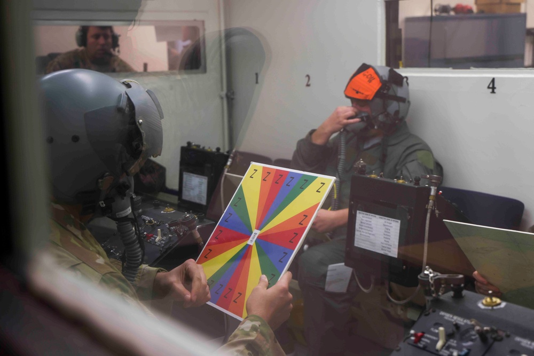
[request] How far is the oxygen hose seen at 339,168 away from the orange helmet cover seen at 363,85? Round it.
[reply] My estimate is 0.4 m.
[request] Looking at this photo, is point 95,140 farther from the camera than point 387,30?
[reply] no
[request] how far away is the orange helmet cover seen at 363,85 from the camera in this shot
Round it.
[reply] 2.8 m or so.
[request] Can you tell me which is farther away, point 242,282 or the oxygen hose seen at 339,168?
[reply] Farther: the oxygen hose seen at 339,168
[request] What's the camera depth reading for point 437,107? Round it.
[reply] I'd say 2.8 m.
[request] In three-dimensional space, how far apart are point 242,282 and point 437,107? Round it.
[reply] 1.3 m
